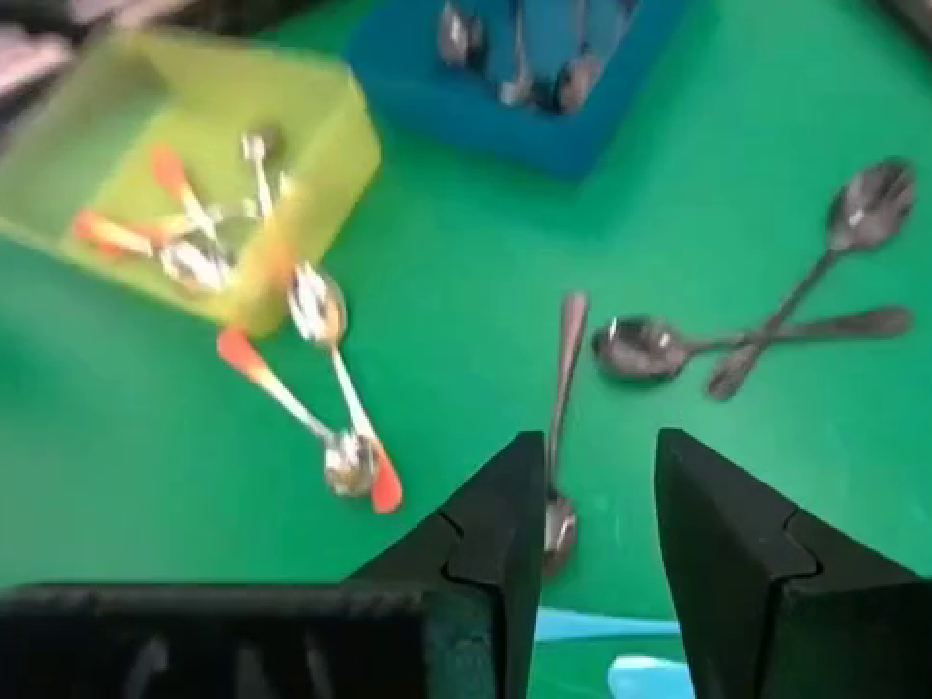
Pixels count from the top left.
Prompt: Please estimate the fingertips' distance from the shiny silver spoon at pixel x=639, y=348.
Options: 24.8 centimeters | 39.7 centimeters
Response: 24.8 centimeters

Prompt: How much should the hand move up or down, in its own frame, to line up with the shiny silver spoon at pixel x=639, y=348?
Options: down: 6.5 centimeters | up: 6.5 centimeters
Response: down: 6.5 centimeters

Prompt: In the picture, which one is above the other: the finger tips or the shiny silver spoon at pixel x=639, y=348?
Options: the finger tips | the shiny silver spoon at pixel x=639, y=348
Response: the shiny silver spoon at pixel x=639, y=348

